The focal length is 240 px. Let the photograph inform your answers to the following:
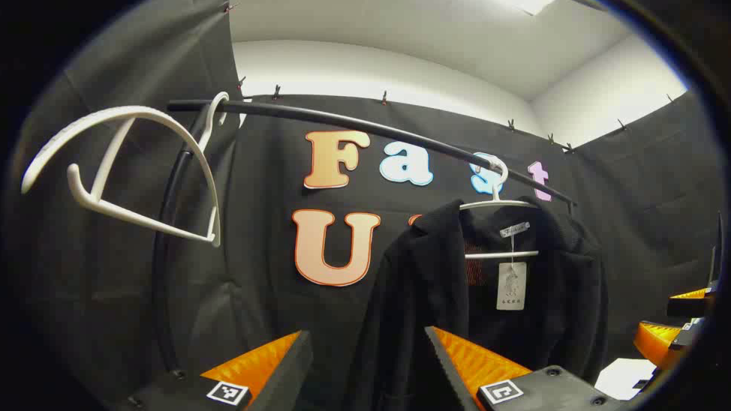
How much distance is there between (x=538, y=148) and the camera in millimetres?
1109

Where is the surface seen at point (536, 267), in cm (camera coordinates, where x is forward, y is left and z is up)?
(30.0, -27.4, -10.6)

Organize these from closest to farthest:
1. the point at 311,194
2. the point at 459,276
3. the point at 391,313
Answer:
1. the point at 459,276
2. the point at 391,313
3. the point at 311,194

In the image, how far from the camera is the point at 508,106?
72.44 inches

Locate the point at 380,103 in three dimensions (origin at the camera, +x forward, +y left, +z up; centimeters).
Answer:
(113.8, -7.7, 60.3)

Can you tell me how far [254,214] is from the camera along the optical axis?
886 mm

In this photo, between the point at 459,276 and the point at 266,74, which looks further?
the point at 266,74

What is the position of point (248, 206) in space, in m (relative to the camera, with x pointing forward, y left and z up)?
(0.882, 0.467, 0.002)

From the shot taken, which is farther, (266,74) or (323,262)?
(266,74)

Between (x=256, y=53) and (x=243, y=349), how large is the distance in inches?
93.63

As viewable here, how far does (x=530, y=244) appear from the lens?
1.057 feet

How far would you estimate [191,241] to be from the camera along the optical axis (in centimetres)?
63.5

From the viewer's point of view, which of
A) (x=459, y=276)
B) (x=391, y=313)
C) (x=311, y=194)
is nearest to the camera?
(x=459, y=276)

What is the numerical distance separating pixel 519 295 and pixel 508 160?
3.167 feet

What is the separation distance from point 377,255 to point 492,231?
57.0 cm

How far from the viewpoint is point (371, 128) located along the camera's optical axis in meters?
0.284

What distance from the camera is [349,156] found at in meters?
0.977

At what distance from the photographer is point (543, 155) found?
1080 millimetres

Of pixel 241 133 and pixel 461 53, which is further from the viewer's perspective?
pixel 461 53

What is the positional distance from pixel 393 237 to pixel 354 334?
1.488 ft

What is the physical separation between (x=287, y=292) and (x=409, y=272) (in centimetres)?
65.0

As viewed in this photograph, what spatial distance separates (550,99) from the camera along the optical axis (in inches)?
67.69

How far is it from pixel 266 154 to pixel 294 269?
1.859ft
